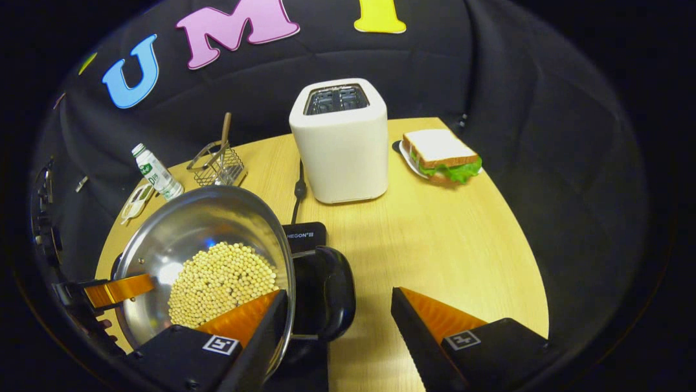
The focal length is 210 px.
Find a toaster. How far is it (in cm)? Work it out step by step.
Pixel: (342, 143)
Opposite edges: (297, 147), (388, 134)
Apparent span = sqrt((388 - 297)**2 + (147 - 134)**2) = 92 px
True span ~ 11.5 cm
Depth = focal length * true span / apparent span = 210 * 11.5 / 92 = 26.2 cm
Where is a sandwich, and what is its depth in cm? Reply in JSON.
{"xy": [443, 153], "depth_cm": 31.4}
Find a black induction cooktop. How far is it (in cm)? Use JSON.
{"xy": [303, 237], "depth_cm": 24.6}
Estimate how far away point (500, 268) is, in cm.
20.9
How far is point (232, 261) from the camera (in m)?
0.221
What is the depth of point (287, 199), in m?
0.373
